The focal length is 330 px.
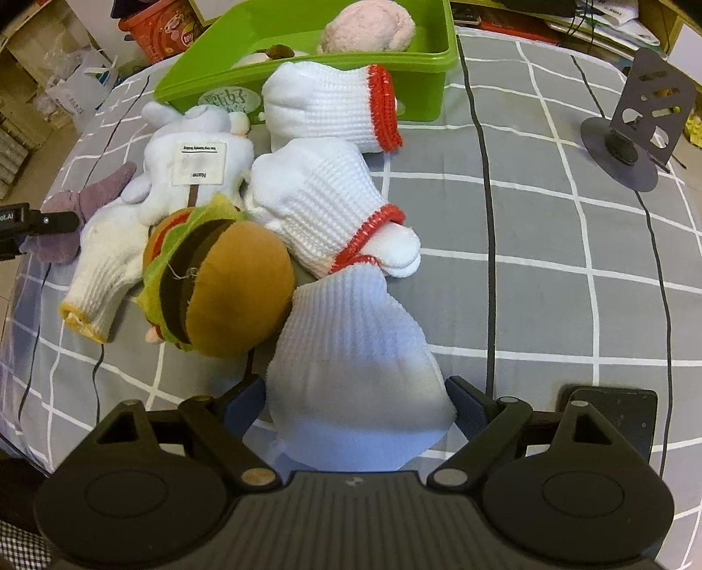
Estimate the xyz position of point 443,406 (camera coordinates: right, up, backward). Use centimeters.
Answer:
(3.2, -3.6, -11.0)

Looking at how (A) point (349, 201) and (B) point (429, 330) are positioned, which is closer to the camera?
(A) point (349, 201)

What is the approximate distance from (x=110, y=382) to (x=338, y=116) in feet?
0.81

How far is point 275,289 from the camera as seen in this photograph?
15.5cm

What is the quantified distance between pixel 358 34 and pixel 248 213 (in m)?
0.16

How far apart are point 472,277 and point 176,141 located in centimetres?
21.3

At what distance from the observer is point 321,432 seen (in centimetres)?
11.1

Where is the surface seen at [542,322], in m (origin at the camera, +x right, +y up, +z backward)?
(0.110, -0.011, -0.169)

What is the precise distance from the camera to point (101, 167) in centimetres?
27.6

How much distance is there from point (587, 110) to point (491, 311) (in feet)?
0.78

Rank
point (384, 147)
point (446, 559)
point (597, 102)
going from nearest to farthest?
point (446, 559) < point (384, 147) < point (597, 102)

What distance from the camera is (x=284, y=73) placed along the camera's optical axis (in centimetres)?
15.3

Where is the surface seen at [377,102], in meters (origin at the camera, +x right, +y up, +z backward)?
(0.014, 0.118, -0.165)

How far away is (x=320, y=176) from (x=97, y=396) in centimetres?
23.5

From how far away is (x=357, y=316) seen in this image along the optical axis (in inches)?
4.61

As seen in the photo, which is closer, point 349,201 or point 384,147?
point 349,201

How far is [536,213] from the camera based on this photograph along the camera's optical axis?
18.9 centimetres

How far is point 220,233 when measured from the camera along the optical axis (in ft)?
0.45

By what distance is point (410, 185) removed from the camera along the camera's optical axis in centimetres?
20.9

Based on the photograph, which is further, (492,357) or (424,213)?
(424,213)

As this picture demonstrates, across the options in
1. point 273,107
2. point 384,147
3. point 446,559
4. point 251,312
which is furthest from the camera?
point 384,147

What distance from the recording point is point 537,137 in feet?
0.68

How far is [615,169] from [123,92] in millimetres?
649
